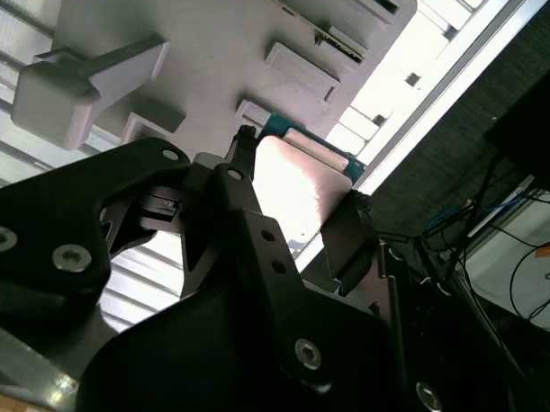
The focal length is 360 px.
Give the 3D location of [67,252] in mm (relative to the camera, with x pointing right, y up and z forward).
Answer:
(-37, -8, 64)

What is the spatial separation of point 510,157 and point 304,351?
1.291 metres

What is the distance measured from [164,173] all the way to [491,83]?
49.08 inches

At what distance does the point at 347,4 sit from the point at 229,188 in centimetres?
20.8

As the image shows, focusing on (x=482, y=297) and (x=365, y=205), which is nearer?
(x=365, y=205)

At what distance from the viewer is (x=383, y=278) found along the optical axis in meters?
0.103

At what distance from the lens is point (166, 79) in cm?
27.5

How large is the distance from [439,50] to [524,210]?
1.118 m

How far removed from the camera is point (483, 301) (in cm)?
145.0

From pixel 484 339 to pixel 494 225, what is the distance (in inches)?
50.34

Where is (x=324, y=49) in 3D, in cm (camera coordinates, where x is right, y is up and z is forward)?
(3.4, 10.6, 24.2)

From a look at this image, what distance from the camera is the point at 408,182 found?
1265 millimetres

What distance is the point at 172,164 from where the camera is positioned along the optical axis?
102 mm

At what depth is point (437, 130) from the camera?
3.816ft

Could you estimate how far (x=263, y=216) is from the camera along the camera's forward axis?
9.3 cm

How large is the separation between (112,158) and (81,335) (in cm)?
4.7

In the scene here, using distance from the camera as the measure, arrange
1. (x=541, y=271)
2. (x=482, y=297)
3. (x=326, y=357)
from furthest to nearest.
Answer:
(x=482, y=297) > (x=541, y=271) > (x=326, y=357)

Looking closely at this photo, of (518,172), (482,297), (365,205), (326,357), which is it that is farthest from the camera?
(482,297)

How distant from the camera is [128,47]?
0.698 ft

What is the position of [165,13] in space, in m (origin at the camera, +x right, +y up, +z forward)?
(-0.078, 0.138, 0.251)

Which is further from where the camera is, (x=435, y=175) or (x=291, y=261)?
(x=435, y=175)

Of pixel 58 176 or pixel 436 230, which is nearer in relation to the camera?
pixel 58 176

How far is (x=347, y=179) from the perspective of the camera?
0.475ft
